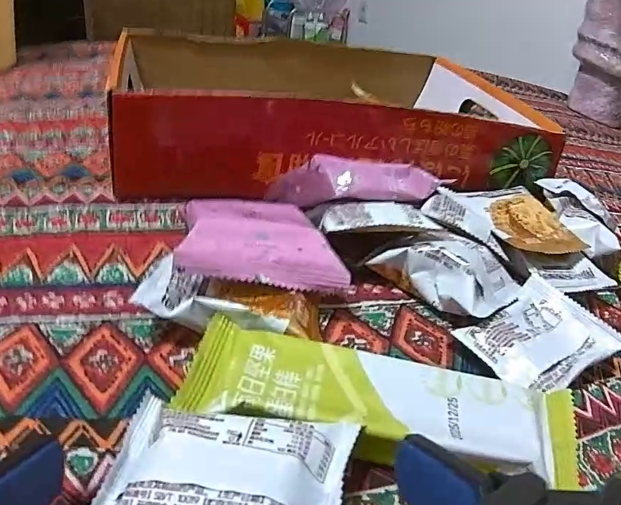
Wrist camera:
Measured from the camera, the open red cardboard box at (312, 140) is 332 millimetres away.
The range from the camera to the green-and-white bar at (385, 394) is 191 millimetres.
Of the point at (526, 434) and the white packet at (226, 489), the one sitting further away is the point at (526, 434).
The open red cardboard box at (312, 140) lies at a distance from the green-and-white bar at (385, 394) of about 186 millimetres.
